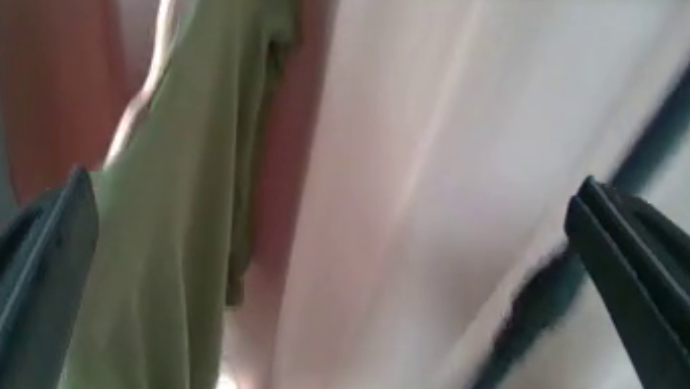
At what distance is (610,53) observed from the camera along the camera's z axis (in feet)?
1.849

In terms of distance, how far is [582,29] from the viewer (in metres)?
0.556

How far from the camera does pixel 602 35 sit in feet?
1.822

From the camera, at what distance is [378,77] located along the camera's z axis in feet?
2.049

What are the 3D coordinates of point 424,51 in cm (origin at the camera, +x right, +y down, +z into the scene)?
(6.8, -12.6, 59.5)

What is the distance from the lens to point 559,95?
0.599 m

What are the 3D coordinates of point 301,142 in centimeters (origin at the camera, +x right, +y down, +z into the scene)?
(-4.8, -5.5, 70.0)

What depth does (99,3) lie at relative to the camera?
1.947 ft

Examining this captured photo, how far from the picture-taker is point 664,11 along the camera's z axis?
1.736 ft

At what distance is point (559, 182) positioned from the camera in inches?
25.40

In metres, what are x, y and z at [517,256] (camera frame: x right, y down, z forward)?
(0.184, 0.068, 0.723)

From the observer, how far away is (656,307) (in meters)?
0.119
